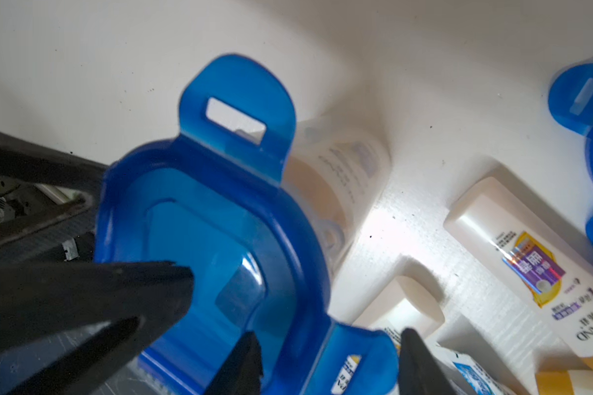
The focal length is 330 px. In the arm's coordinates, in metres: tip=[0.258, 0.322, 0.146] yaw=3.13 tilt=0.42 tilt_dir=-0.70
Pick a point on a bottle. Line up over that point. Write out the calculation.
Bottle: at (592, 314)
Going straight down, the gripper lands at: (325, 349)
Error right in the image ~ 0.108 m
Error up in the image ~ -0.039 m, after correcting for the viewing angle (in raw pixels, the point is above the landing spot)
Image right, in the arm's axes = (cos(yaw), sin(yaw)) = (cos(3.13), sin(3.13)) = (-1.000, 0.012)
Image up, in the arm's axes = (-sin(yaw), cos(yaw)) = (-0.012, -1.000)
Move = error right * image right + error up * image up = 0.108 * (-1.000, 0.012) + (-0.039) * (-0.012, -1.000) = (-0.108, 0.040) m
New position = tip + move = (0.258, 0.322) + (-0.108, 0.040) = (0.150, 0.362) m
Length of the move = sqrt((-0.108)**2 + 0.040**2) = 0.115 m
Lined up to begin with (within 0.02 m)? 0.115 >= 0.02, so no
